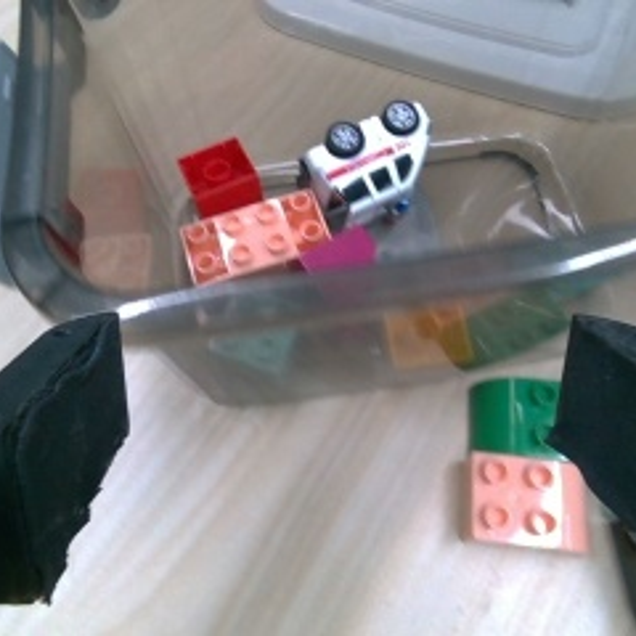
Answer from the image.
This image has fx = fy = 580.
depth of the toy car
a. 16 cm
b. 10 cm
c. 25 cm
c
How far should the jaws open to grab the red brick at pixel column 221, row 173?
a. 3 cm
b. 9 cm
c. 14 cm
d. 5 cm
a
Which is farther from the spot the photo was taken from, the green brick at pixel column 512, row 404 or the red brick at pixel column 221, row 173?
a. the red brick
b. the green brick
a
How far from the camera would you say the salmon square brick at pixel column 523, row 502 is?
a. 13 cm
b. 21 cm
b
